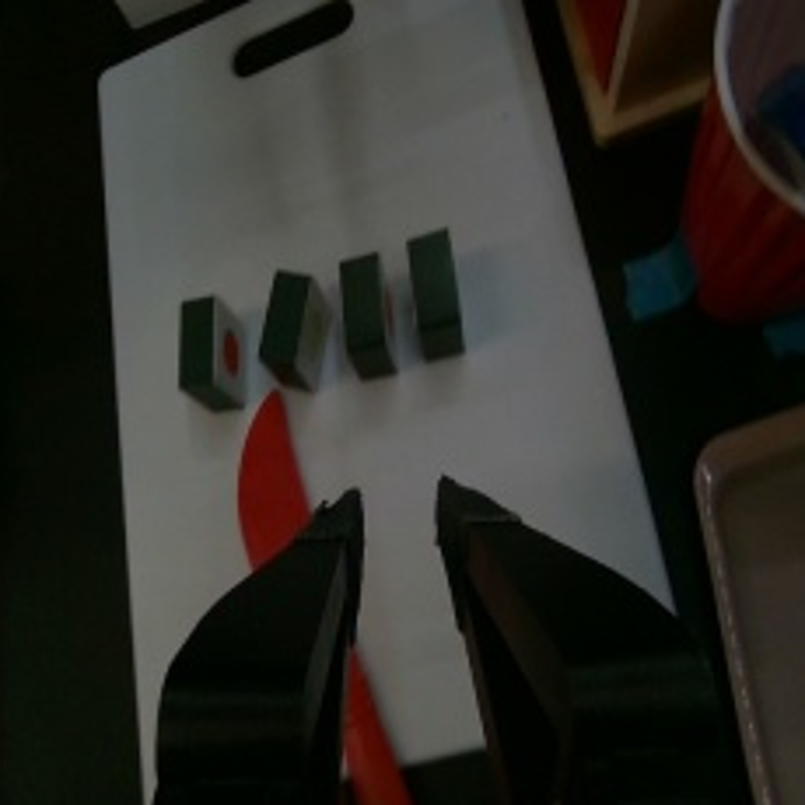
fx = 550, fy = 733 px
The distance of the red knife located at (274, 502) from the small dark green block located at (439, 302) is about 11.7 centimetres.
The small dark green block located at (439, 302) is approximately 2.0 centimetres in width.
